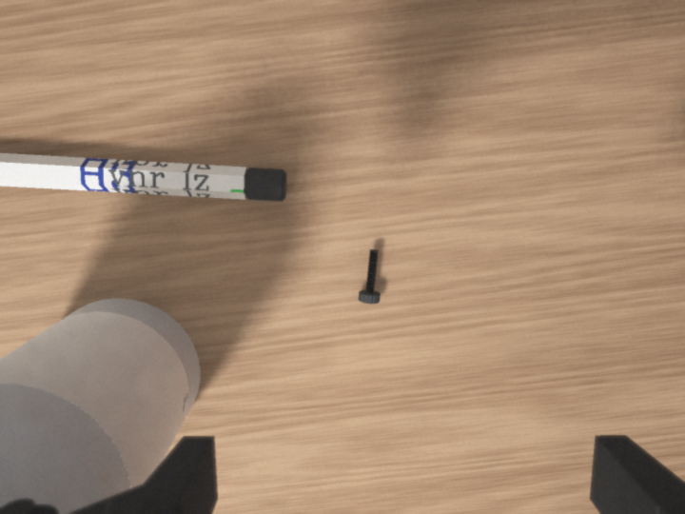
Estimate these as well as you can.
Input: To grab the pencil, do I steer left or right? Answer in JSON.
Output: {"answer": "left"}
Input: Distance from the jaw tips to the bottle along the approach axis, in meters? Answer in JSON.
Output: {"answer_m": 0.023}
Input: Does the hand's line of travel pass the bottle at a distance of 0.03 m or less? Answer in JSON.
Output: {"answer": false}
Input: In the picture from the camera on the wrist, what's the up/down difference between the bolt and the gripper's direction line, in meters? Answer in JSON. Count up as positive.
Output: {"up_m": 0.013}
